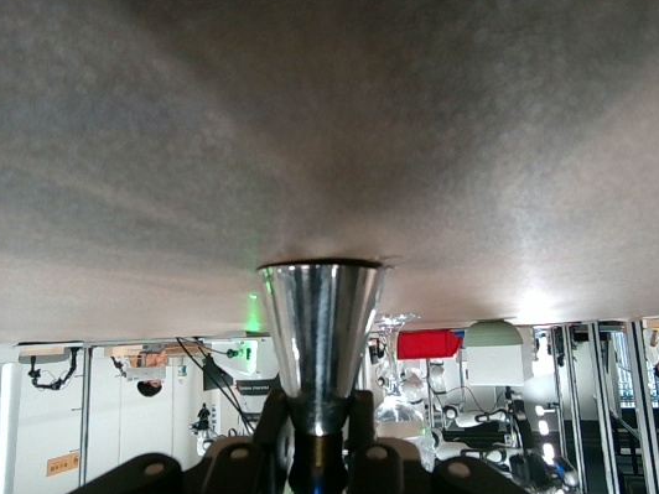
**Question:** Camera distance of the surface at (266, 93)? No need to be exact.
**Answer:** 46mm.

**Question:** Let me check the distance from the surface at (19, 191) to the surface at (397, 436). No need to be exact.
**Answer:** 511mm.

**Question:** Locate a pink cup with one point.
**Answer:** I can't answer that: there isn't a pink cup in the photo.

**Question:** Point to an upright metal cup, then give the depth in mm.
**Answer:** (321, 337), 130mm

